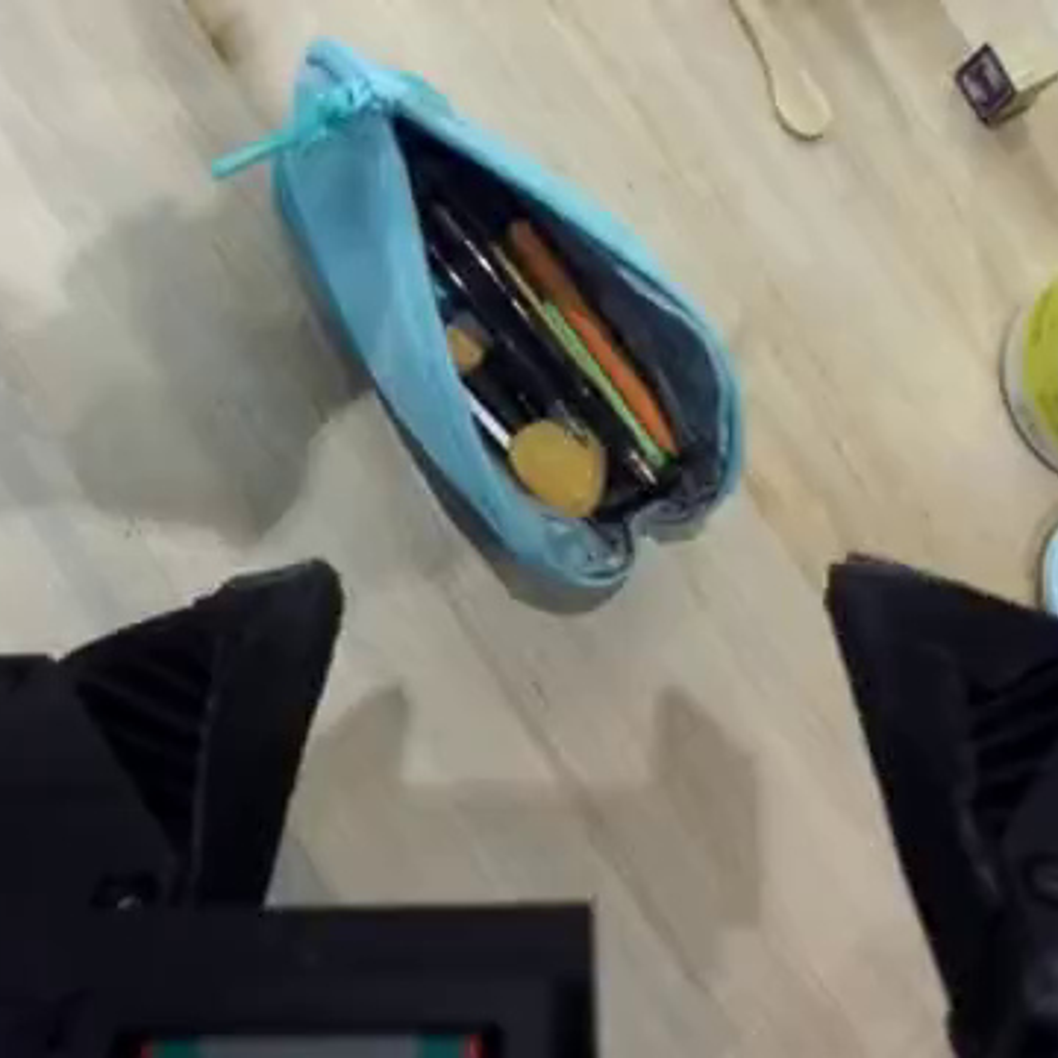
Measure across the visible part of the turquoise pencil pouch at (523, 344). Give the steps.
True span ~ 22.3 cm
Opposite edges: (301, 80), (685, 536)
Span in the image = sqrt((685 - 301)**2 + (536 - 80)**2) = 596 px
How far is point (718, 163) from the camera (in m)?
0.49
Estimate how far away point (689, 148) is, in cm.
49.0
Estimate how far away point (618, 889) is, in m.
0.43
